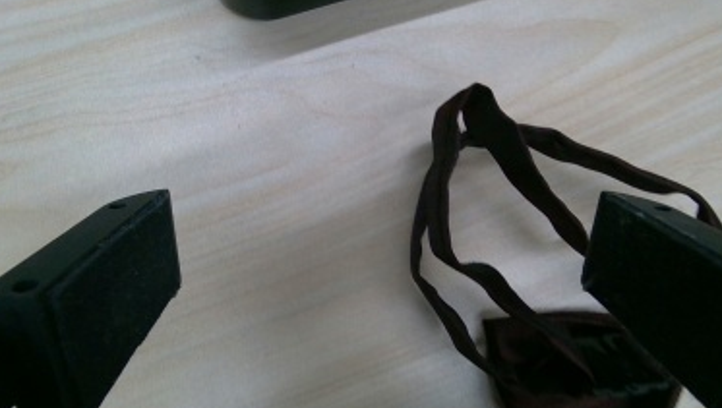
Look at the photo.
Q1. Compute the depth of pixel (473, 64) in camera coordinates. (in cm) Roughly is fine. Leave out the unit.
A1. 15

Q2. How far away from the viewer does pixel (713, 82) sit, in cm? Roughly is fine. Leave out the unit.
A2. 16

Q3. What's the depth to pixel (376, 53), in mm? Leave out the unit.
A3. 146

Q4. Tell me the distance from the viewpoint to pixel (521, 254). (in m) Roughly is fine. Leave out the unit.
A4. 0.14

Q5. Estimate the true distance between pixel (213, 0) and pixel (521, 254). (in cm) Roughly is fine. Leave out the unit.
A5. 14

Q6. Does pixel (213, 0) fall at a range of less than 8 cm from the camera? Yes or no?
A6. no

